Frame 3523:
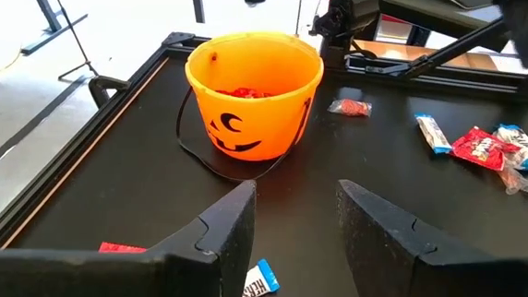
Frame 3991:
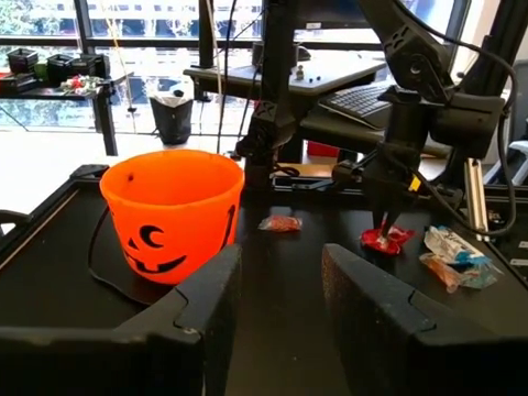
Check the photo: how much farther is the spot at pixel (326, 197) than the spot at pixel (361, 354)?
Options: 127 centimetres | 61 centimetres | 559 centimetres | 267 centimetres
61 centimetres
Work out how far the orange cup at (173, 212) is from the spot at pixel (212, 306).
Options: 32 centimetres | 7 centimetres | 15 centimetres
32 centimetres
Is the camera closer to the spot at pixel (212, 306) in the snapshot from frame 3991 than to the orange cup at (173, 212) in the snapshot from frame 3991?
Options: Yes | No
Yes
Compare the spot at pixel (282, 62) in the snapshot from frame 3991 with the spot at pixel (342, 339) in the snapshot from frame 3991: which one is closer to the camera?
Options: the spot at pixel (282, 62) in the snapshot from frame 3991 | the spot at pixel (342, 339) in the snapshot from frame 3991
the spot at pixel (342, 339) in the snapshot from frame 3991
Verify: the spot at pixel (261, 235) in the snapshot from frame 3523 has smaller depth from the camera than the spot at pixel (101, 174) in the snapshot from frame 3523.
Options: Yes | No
Yes
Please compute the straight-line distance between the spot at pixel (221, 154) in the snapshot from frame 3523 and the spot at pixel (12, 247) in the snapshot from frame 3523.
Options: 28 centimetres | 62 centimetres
28 centimetres
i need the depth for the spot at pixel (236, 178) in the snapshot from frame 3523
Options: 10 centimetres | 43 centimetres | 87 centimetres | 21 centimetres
43 centimetres
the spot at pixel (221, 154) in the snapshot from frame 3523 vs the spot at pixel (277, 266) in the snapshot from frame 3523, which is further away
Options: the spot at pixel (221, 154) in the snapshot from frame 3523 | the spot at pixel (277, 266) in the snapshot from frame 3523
the spot at pixel (221, 154) in the snapshot from frame 3523
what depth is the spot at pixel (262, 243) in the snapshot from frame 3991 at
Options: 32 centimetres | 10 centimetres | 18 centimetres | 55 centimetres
55 centimetres
